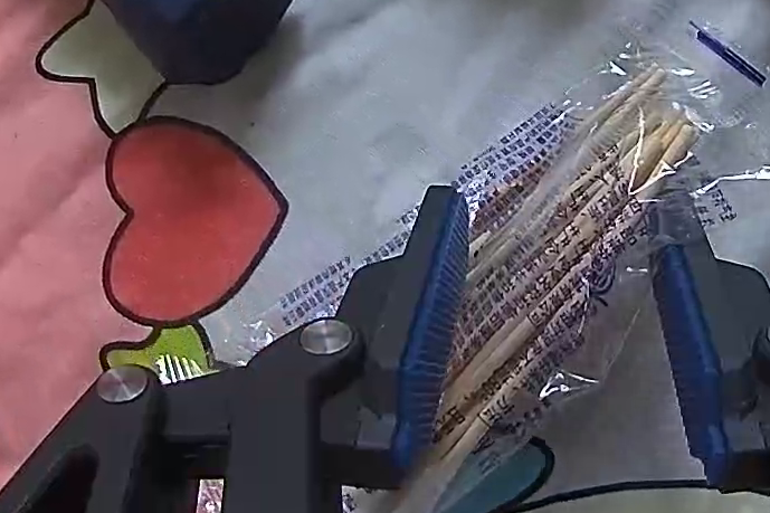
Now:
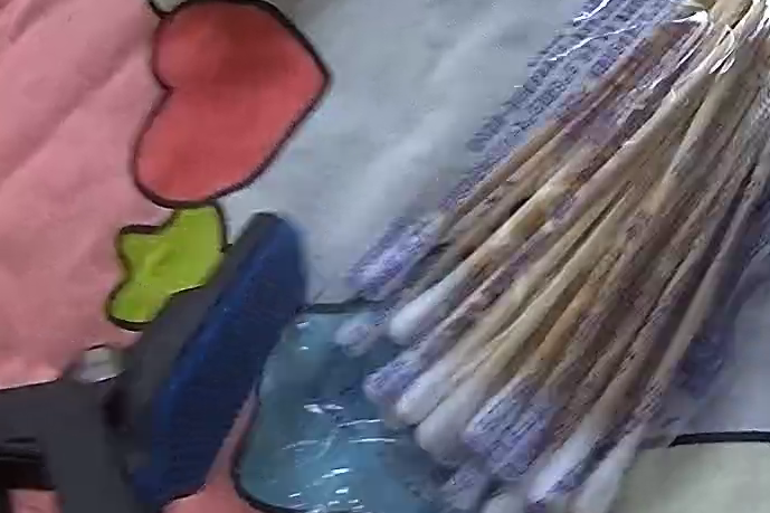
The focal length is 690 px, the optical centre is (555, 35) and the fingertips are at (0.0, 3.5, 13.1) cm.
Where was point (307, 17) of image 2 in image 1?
[259, 148]
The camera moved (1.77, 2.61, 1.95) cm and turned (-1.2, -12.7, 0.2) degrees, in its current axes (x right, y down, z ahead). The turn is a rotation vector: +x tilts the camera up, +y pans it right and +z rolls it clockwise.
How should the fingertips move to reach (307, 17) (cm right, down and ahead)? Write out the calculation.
Match in image 1: (259, 148)
Lens distortion: too large to triangulate
Depth by eye: about 13.6 cm
Right of the camera: about -5.1 cm
Down from the camera: about -0.4 cm
Offset = (right, down, depth) - fingertips = (-5.1, -0.4, 13.6) - (0.0, 3.5, 13.1) = (-5.1, -3.9, 0.5) cm
Between the fingers? no
